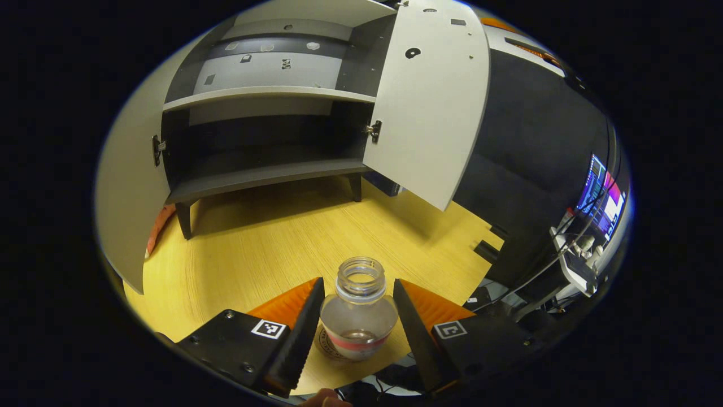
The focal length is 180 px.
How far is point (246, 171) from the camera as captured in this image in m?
0.291

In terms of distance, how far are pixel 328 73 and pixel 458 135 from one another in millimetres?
518

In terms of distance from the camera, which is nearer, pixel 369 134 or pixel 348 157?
pixel 369 134

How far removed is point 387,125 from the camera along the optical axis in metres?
0.312

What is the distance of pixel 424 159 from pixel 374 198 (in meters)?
0.235

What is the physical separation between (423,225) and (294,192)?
33.7 cm

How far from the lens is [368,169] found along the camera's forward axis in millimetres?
391

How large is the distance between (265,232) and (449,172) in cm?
33.6

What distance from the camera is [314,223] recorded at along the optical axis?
0.357m

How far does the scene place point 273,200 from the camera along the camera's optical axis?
0.399m

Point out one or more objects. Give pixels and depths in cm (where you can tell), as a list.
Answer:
- grey cabinet (260,175): 28.5 cm
- lit monitor (601,197)
- yellow table (271,243): 28.7 cm
- round coaster (327,346)

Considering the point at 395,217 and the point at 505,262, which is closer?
the point at 395,217

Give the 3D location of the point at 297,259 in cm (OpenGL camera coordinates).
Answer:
(-10.3, -9.7, -26.9)

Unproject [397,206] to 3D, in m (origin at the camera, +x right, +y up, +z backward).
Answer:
(0.094, 0.000, -0.465)

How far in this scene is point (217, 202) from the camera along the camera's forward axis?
35.2 cm

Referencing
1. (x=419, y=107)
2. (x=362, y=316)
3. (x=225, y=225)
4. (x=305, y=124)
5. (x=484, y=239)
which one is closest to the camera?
(x=362, y=316)

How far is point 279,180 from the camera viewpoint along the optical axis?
295mm

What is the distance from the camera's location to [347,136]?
453mm
